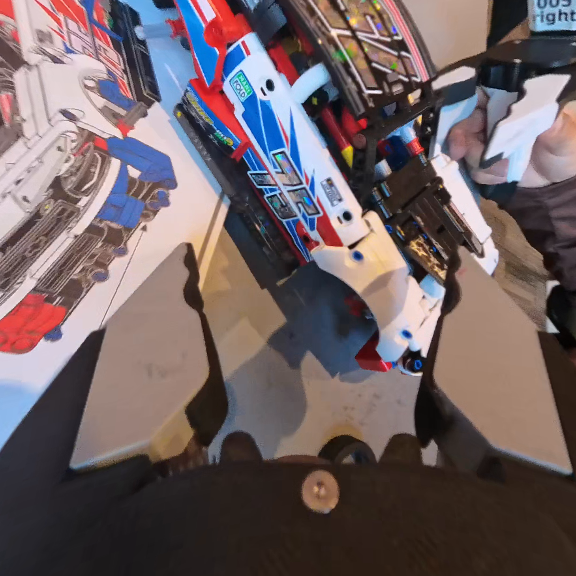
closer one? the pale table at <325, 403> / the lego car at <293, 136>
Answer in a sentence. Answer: When the pale table at <325, 403> and the lego car at <293, 136> are compared by distance to the camera, the closer is the lego car.
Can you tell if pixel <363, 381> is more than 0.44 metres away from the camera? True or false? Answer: False
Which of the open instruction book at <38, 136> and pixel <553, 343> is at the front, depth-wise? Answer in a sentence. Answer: When the open instruction book at <38, 136> and pixel <553, 343> are compared by distance to the camera, the closer is pixel <553, 343>.
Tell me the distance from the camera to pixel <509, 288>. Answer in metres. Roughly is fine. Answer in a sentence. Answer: As far as I can tell, pixel <509, 288> is 1.79 metres from the camera.
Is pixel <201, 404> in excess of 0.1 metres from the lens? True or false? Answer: False
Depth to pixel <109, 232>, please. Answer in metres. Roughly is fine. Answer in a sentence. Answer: The photo places pixel <109, 232> at a depth of 0.14 metres.
